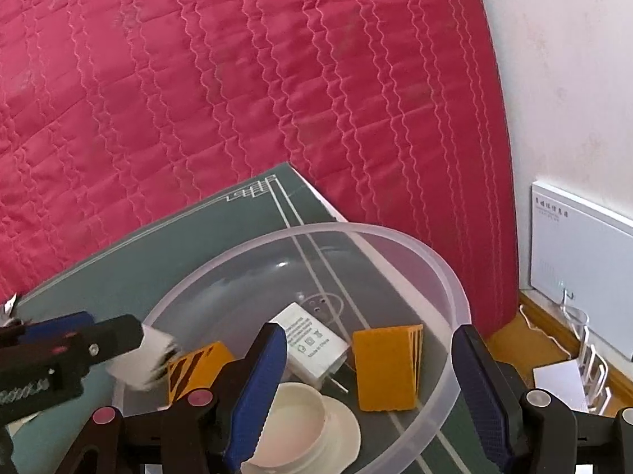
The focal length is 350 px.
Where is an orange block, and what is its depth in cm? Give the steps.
Position in the image: (386, 354)
Edges: (355, 371), (419, 366)
Span in pixels = √((419 - 355)² + (371 - 366)²) = 64 px
True span ≈ 3.3 cm
Depth = focal length × true span / span in pixels = 350 × 3.3 / 64 = 18.0 cm
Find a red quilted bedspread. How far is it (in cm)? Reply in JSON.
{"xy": [133, 35], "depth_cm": 39.7}
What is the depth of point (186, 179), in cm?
53.2
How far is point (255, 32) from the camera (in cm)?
47.9
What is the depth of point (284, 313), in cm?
18.7
